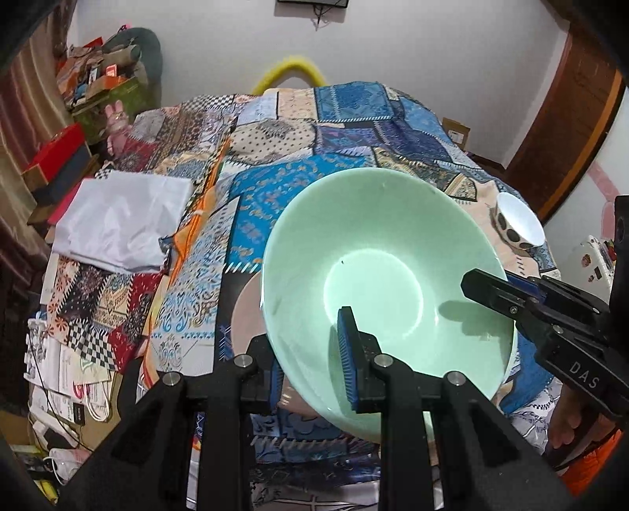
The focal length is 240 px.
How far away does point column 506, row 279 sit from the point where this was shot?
119 mm
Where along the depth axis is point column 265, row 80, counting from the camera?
1242 mm
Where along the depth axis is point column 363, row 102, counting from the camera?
701 mm
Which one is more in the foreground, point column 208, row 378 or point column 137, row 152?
point column 208, row 378
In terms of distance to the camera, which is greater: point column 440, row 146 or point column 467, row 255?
point column 440, row 146
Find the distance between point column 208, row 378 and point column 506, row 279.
169 mm
